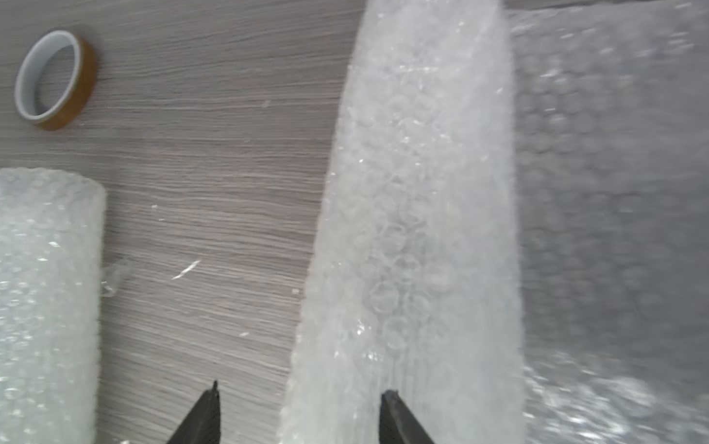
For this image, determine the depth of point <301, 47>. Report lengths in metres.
The camera is 0.228 m from point <301, 47>.
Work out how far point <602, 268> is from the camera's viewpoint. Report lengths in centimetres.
That's 16.7 cm.
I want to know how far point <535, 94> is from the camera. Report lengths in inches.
Around 7.3 in.
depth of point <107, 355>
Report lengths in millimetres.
It's roughly 219 mm from the lens.
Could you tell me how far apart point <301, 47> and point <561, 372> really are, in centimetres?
It comes to 23.1 cm.
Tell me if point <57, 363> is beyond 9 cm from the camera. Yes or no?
Yes
